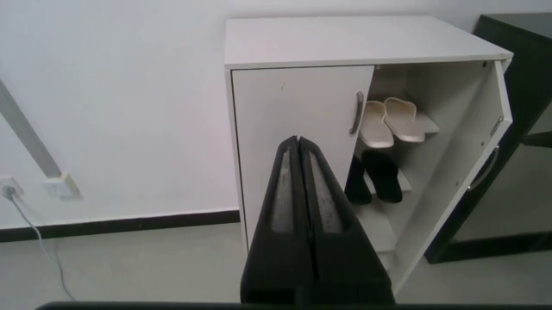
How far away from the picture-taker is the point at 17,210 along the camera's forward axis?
3.059 feet

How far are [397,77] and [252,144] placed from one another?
0.512 meters

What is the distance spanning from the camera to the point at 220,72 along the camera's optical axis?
708mm

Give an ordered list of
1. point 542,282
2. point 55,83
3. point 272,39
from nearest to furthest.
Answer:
point 272,39, point 55,83, point 542,282

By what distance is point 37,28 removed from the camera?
605mm

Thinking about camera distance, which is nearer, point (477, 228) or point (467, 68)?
point (467, 68)

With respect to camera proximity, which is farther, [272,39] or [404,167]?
[404,167]

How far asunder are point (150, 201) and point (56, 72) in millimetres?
477

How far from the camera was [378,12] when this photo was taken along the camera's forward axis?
665 mm

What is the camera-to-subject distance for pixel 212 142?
84.5cm

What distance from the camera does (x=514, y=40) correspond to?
24.05 inches

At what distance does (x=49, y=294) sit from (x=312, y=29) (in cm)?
111.6

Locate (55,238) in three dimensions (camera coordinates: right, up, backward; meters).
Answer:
(-0.806, -0.294, -1.030)

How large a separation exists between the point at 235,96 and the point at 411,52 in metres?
0.304

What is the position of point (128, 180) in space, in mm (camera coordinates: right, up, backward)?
(-467, -70, -902)

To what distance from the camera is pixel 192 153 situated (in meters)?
0.862

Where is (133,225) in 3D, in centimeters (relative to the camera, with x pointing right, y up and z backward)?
(-51.6, -24.4, -102.7)

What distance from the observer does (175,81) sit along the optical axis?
710mm

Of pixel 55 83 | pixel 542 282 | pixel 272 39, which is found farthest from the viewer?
pixel 542 282

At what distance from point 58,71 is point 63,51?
5.7 centimetres

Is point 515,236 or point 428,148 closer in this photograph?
point 428,148

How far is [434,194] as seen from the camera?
0.701 m

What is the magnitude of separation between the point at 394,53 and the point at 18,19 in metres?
0.759
